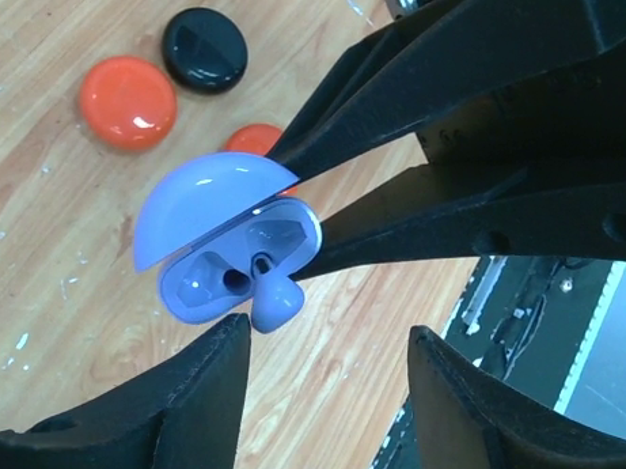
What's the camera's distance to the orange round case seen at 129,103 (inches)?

Approximately 10.8 in.

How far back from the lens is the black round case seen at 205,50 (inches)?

The black round case seen at 205,50 sits about 11.6 in away.

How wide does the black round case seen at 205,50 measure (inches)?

Around 1.9 in, I'd say.

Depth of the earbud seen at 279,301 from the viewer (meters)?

0.137 m or so.

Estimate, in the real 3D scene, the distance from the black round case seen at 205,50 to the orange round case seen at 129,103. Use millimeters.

Just about 54 mm.

